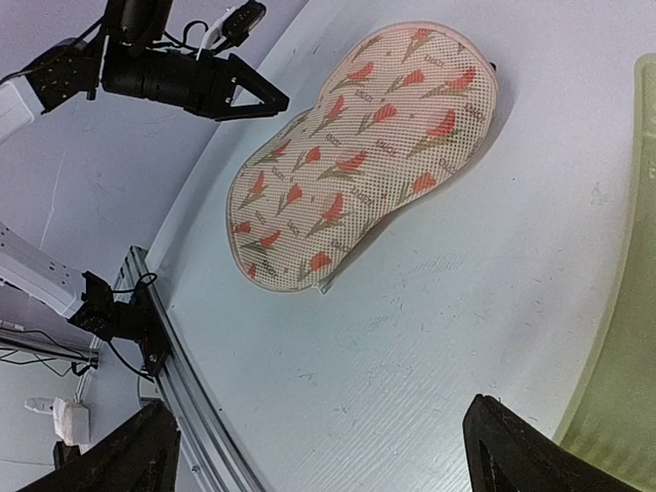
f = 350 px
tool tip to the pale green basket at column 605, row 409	222 millimetres.
